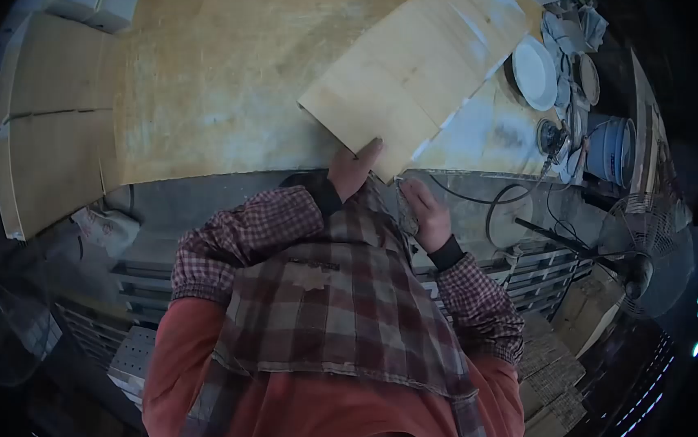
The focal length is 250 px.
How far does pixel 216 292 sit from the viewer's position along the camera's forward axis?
240 mm

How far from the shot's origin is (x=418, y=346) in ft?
0.661

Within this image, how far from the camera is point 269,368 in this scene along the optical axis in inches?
5.86

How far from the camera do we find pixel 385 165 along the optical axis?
0.367 metres

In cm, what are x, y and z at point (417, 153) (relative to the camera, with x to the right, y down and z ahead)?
(10.7, -10.0, 37.2)

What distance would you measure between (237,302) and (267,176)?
980mm

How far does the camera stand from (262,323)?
0.589 ft

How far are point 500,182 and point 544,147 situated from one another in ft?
2.698

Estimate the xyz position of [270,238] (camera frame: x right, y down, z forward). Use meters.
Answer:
(-0.097, 0.025, 0.297)

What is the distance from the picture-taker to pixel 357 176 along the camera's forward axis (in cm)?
35.3

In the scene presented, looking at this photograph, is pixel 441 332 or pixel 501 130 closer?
pixel 441 332

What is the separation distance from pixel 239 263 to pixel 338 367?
0.193 metres

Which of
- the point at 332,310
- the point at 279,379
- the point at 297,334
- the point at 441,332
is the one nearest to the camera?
the point at 279,379

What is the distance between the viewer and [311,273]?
0.247m

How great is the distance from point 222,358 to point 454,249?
350 millimetres

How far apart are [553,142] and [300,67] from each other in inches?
26.16

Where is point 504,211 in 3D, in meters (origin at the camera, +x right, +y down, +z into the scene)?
(0.964, -0.035, 1.344)

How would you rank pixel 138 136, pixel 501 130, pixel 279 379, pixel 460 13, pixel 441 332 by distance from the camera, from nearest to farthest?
1. pixel 279 379
2. pixel 441 332
3. pixel 460 13
4. pixel 138 136
5. pixel 501 130

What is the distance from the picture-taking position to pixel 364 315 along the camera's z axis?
8.46 inches

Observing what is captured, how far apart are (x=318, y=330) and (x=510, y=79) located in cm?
69.0

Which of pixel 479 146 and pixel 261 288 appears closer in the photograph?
pixel 261 288

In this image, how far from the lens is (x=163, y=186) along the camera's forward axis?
102.4 cm
